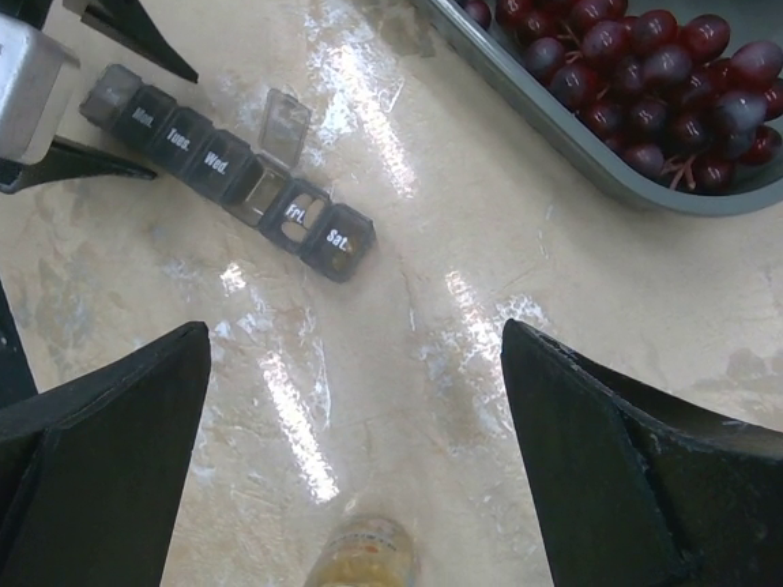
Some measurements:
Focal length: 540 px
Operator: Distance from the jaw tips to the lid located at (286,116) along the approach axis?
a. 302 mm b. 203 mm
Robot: b.
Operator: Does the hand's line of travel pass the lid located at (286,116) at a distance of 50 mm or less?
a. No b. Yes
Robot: a.
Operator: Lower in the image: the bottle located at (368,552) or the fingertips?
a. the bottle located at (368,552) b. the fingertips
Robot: a.
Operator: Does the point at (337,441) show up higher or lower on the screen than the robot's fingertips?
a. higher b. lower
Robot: b.
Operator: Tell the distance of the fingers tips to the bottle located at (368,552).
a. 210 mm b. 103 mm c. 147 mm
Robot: c.
